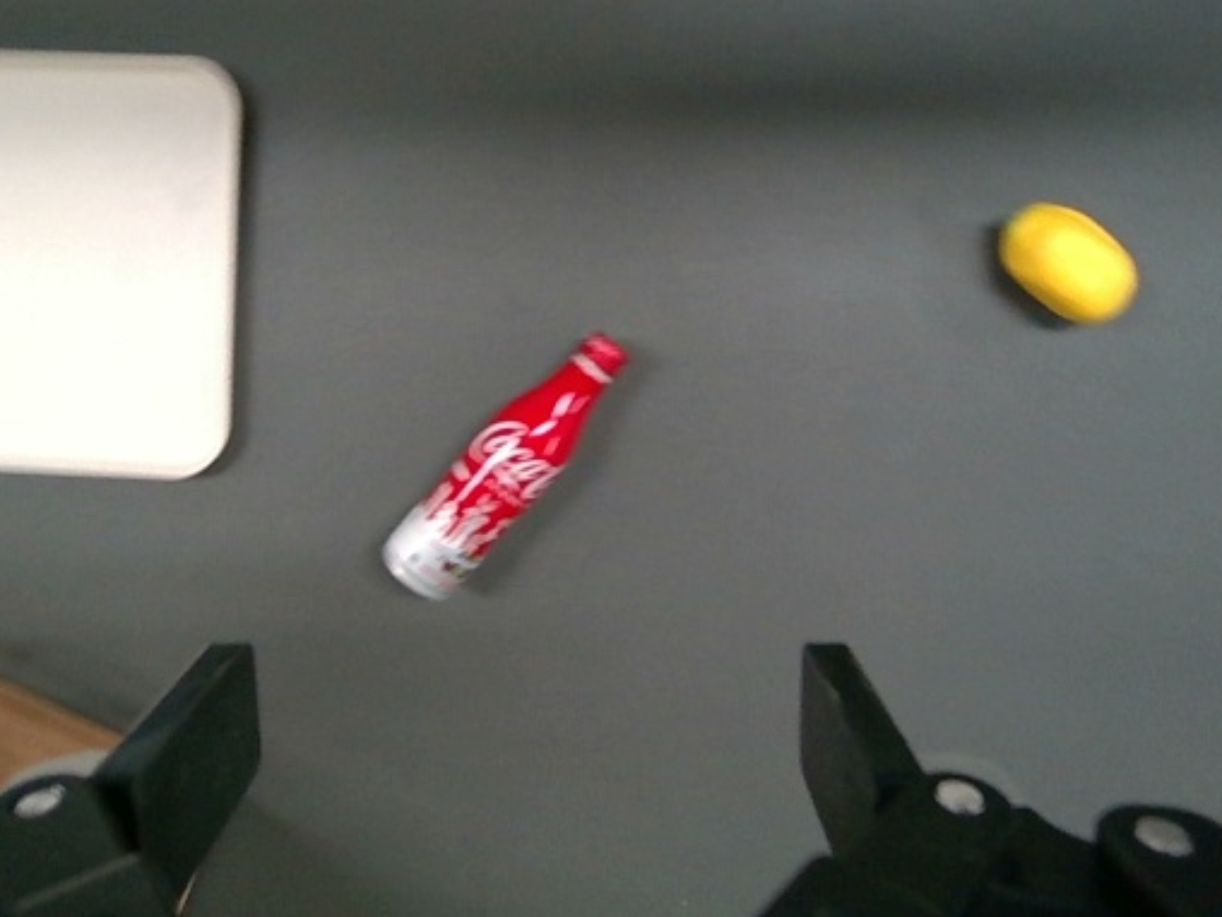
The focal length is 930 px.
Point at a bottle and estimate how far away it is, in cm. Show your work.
Position in the image: (520, 451)
Opposite edges: (402, 583), (616, 345)
Size in the image = √((616 - 402)² + (583 - 345)²) = 320 px
Physical size ≈ 19.1 cm
Distance from the camera = focal length · physical size / size in the image = 930 · 19.1 / 320 = 55.5 cm
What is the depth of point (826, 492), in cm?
58.8
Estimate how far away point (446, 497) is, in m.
0.553
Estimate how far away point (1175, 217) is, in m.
0.576
